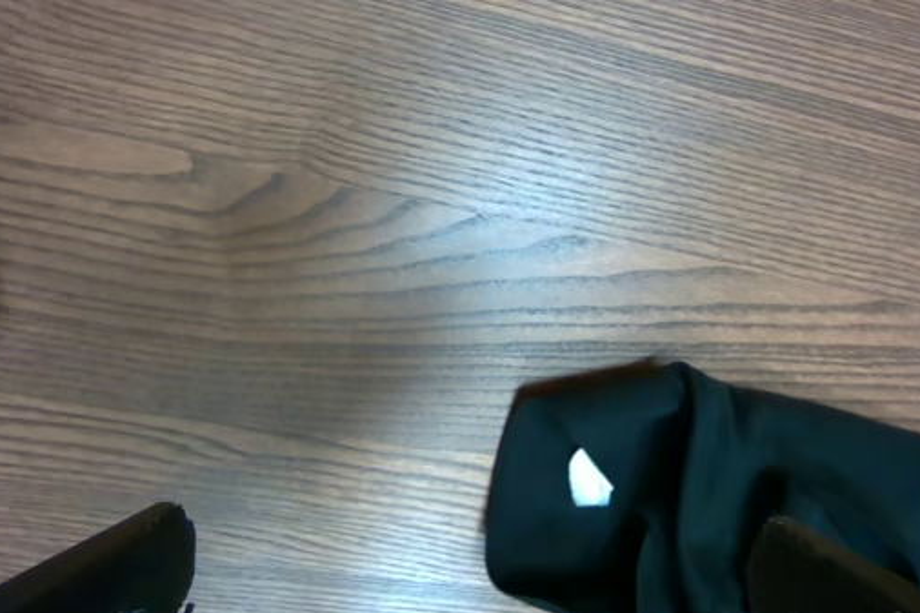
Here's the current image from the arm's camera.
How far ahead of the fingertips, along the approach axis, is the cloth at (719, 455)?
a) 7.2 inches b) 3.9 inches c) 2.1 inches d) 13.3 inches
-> a)
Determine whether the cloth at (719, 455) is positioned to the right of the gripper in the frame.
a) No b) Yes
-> b)
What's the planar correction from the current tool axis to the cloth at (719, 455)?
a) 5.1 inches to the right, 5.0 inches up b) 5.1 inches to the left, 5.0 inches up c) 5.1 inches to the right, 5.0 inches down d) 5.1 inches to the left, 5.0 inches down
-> c)
